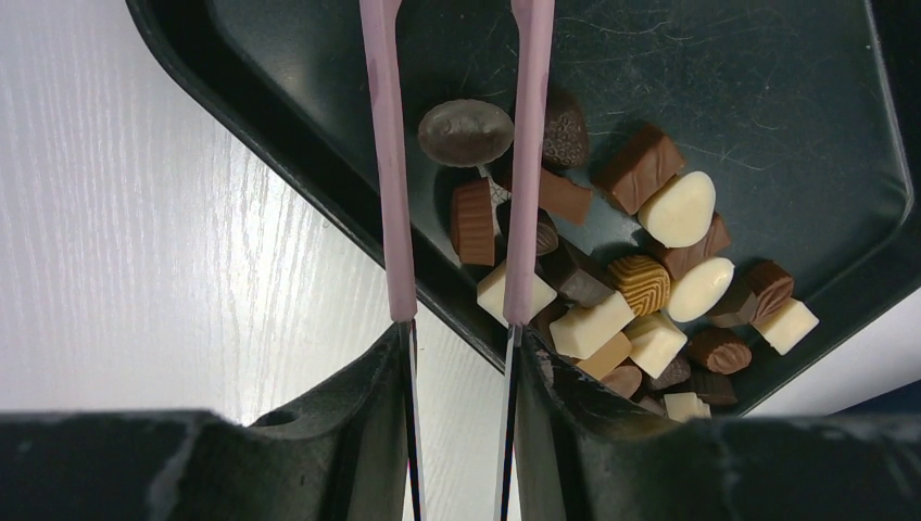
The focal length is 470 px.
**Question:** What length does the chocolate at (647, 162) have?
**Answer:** About 3.5 cm.

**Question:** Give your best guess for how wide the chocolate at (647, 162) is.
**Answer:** About 2.3 cm.

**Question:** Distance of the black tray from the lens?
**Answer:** About 20.5 cm.

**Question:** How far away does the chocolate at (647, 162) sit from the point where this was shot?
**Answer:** About 19.4 cm.

